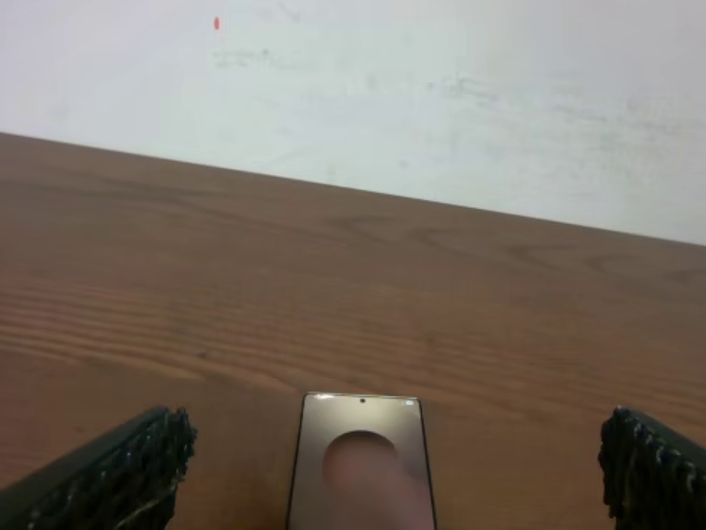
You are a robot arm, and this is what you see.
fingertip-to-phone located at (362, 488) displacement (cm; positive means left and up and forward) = [1.9, -15.4, 11.2]
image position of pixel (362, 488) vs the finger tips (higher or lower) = lower
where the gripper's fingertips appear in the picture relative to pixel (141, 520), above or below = above
